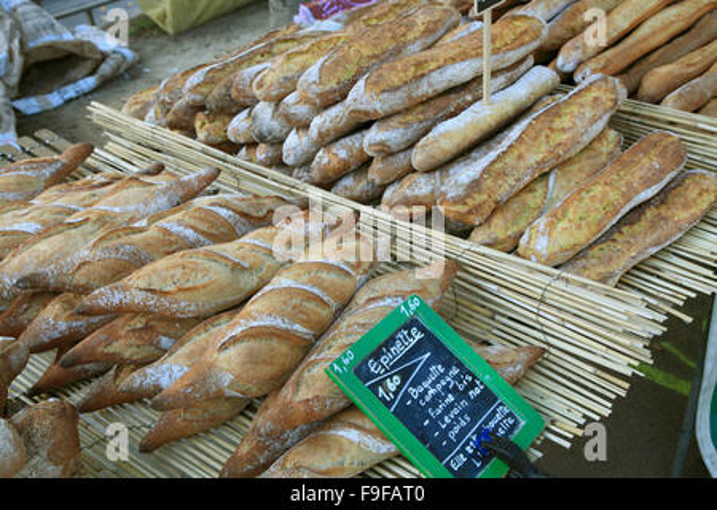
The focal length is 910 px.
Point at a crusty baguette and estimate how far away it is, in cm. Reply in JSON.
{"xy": [365, 440], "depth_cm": 121.0}
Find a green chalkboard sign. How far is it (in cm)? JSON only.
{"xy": [434, 394], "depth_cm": 120.7}
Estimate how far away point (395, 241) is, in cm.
151.7
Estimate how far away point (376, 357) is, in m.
1.20
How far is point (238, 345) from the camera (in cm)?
127.8
